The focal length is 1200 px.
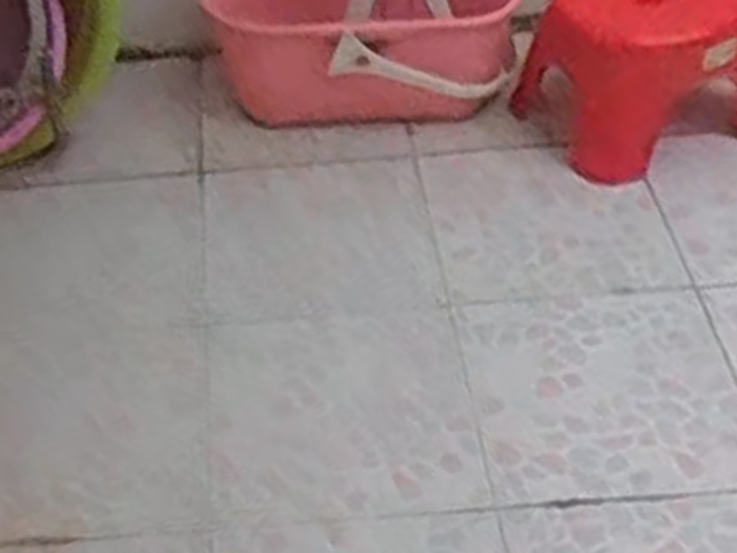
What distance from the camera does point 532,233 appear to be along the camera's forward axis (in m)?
1.579

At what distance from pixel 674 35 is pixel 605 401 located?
54.1 cm

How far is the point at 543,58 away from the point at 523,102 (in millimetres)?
67

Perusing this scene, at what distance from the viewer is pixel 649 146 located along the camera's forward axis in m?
1.656

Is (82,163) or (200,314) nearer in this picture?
(200,314)

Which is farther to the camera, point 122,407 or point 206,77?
point 206,77

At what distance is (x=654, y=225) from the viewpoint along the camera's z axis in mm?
1577

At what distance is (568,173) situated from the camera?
1644mm

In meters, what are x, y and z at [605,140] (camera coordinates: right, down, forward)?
(0.319, -0.185, 1.671)

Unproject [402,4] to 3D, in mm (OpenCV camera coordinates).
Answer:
(45, -372, 1655)

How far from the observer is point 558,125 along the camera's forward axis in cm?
173.4

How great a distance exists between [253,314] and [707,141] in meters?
0.660

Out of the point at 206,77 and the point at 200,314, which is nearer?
the point at 200,314

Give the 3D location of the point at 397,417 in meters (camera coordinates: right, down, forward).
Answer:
(0.033, 0.166, 1.411)

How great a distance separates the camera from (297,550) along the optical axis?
4.000ft

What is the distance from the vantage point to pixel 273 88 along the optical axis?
1.657 m

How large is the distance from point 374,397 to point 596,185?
0.440 meters

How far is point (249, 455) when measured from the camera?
1.320 m

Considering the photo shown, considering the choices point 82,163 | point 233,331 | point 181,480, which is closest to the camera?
point 181,480

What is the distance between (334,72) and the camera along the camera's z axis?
164.5cm

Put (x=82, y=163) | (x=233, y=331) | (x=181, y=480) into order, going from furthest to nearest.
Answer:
(x=82, y=163)
(x=233, y=331)
(x=181, y=480)

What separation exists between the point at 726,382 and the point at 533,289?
25.6 cm

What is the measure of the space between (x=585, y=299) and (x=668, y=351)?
0.127m
